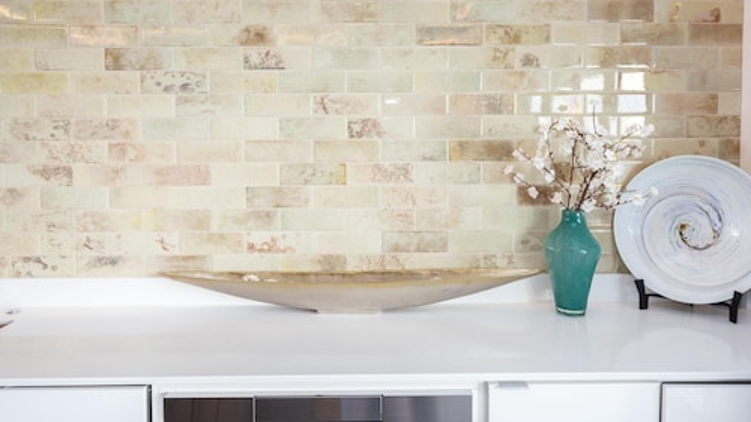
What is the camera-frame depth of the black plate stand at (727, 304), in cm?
199.0
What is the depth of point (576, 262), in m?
1.947
